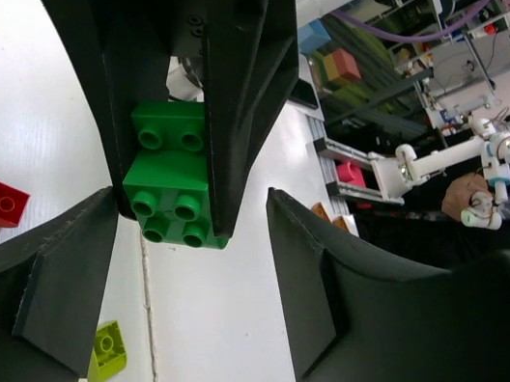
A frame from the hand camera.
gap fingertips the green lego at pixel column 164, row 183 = 0.02 meters
